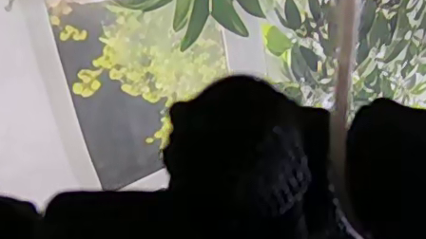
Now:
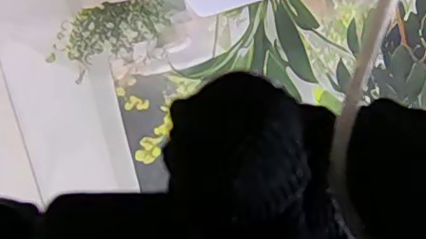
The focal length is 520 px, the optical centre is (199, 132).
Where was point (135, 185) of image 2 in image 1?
[72, 119]
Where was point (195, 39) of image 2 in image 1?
out of view
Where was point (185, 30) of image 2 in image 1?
out of view
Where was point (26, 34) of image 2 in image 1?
out of view
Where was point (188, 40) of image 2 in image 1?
out of view
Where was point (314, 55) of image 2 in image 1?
out of view
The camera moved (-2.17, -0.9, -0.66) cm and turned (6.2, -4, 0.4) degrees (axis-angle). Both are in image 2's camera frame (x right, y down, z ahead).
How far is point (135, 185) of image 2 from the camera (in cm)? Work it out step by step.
Match in image 1: (72, 119)
Lens distortion: small
Corrected for the turn = (72, 119) rotated by (-6.2, 4, -0.4) degrees = (110, 176)
Disparity in x = 110 − 135 = -25 px
Pixels from centre = 110 − 199 = -89 px
Depth = (focal length × move right − pixels from centre × move ahead) / disparity = (520 × (-2.17) − (-89) × (-0.66)) / (-25) = (-1128.4 − 58.74) / (-25) = -1187.14 / (-25) = 47.5 cm
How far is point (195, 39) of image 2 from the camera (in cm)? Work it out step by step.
Match in image 1: out of view, so can't triangulate
Estimated depth ≈ 50.5 cm
